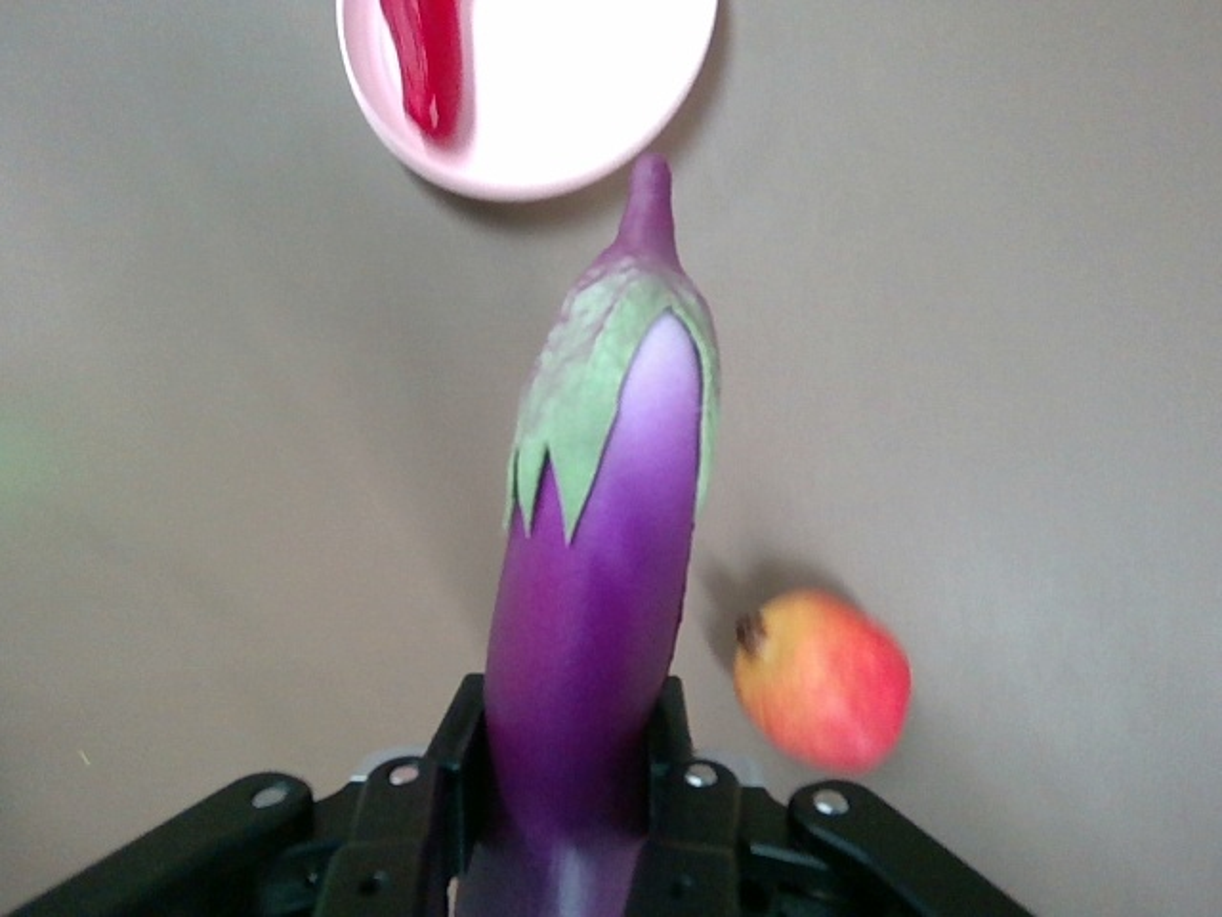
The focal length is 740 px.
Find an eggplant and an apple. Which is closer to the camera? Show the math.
Eggplant: at (594, 574), depth: about 11.8 cm
Apple: at (821, 681), depth: about 30.8 cm
Depths: 11.8 < 30.8
Closer: eggplant
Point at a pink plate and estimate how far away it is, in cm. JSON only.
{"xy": [573, 107], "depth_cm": 37.9}
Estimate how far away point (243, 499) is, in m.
0.436
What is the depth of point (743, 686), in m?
0.331
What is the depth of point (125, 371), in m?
0.446
